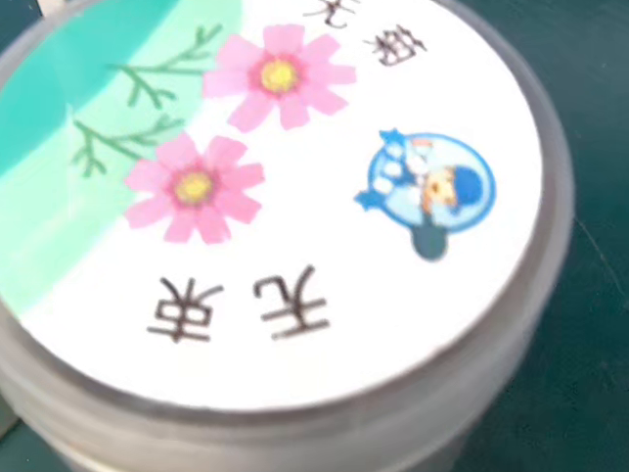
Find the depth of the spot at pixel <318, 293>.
3.3 in
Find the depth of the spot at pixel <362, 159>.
3.9 in
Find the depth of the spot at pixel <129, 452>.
3.1 in
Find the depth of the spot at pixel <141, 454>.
3.1 in
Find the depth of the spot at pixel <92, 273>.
3.2 in
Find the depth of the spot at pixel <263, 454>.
3.1 in
